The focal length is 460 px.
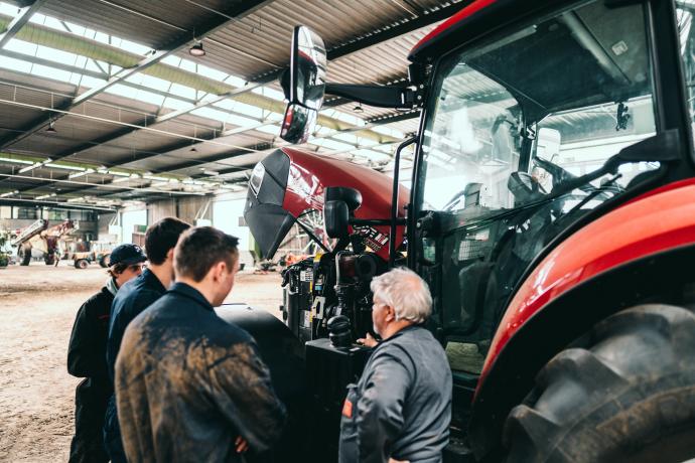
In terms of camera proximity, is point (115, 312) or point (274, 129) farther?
point (274, 129)

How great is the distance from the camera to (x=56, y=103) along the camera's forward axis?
13.4 metres

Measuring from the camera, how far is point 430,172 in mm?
2277

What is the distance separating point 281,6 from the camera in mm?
7840

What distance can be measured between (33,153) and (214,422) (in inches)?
889

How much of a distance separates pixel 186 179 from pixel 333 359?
26.0m

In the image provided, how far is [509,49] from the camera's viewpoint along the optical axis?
1.98 meters

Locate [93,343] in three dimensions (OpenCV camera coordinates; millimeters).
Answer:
(-1559, 689, 2791)

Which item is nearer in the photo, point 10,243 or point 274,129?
point 274,129

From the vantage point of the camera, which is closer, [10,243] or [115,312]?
[115,312]

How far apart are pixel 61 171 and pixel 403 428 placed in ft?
92.9

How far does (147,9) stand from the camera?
7980 mm

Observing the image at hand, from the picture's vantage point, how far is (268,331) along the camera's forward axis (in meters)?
2.78

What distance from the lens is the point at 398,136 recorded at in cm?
1739

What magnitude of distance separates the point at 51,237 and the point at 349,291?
2794cm

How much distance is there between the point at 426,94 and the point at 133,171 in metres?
25.3

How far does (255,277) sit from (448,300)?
1802 centimetres

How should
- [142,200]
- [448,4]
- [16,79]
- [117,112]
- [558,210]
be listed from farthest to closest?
[142,200] → [117,112] → [16,79] → [448,4] → [558,210]

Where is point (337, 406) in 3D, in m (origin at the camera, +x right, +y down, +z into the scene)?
(-0.05, 0.89, 2.32)

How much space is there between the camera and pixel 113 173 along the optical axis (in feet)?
79.5

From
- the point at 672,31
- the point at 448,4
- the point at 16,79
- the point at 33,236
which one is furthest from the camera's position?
the point at 33,236

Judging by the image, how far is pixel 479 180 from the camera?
7.08 feet

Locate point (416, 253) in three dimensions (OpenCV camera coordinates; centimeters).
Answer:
(35, 11, 229)
